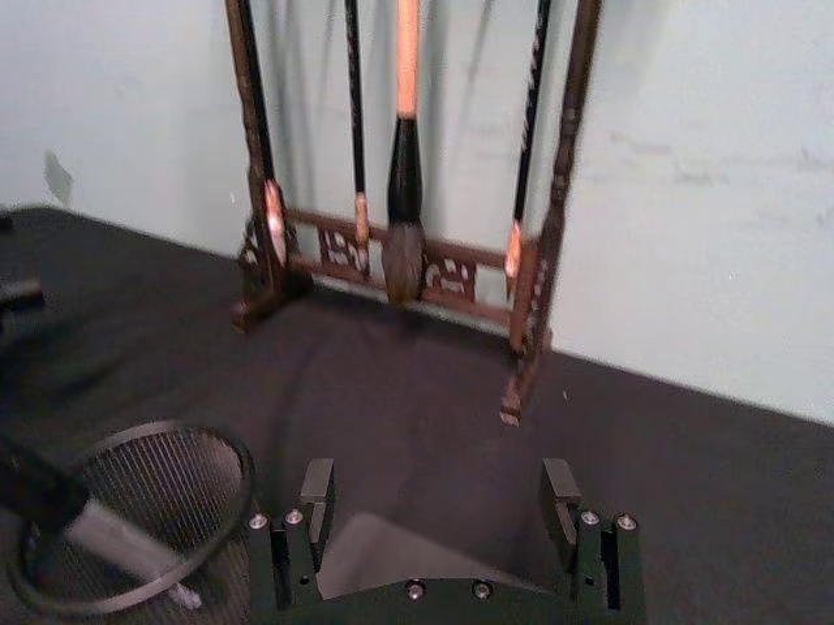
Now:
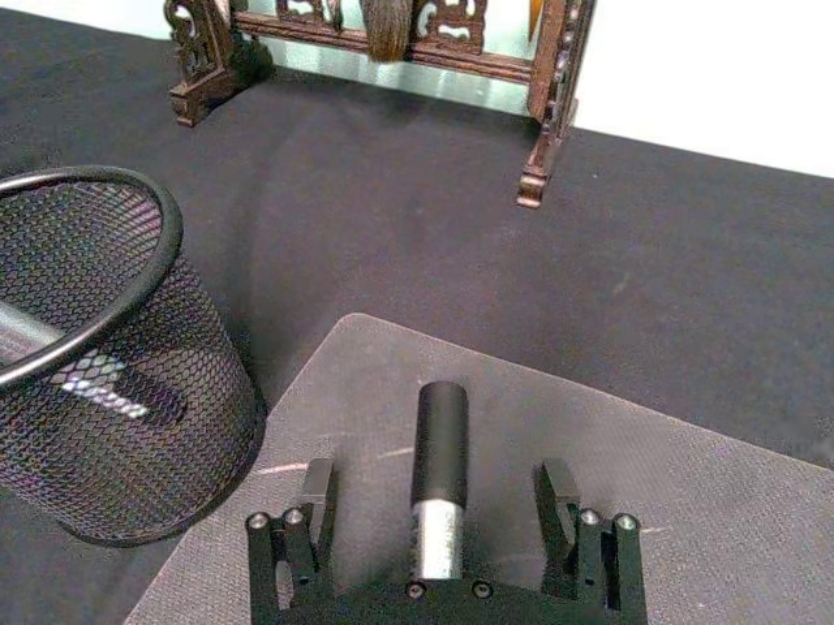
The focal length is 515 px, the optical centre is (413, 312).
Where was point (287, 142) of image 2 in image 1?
[319, 353]
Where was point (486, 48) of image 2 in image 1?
[477, 300]
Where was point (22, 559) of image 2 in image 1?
out of view
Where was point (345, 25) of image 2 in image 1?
[371, 275]
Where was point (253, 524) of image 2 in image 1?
on the gripper
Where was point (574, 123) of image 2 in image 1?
[550, 346]
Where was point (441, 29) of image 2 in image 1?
[443, 284]
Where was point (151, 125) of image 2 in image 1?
[212, 332]
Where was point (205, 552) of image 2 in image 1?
out of view
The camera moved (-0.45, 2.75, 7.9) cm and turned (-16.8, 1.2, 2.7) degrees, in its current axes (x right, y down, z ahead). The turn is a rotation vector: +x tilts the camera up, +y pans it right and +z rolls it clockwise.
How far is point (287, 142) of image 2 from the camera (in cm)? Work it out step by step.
In image 1: (319, 353)
Lens distortion: small
Without the rotation = (319, 353) rotated by (16.8, -1.2, -2.7) degrees = (304, 205)
Parallax in y = 205 − 142 = 63 px
Pixels from centre = 205 − 312 = -107 px
Depth = (focal length × move down − pixels from centre × move ahead) / parallax = (515 × 2.75 − (-107) × 7.9) / 63 = (1416.25 − (-845.3)) / 63 = 2261.55 / 63 = 35.9 cm
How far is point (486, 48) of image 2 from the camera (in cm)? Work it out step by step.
In image 1: (477, 300)
Lens distortion: small
Without the rotation = (477, 300) rotated by (16.8, -1.2, -2.7) degrees = (465, 141)
Parallax in y = 141 − 48 = 93 px
Pixels from centre = 141 − 312 = -171 px
Depth = (focal length × move down − pixels from centre × move ahead) / parallax = (515 × 2.75 − (-171) × 7.9) / 93 = (1416.25 − (-1350.9)) / 93 = 2767.15 / 93 = 29.8 cm
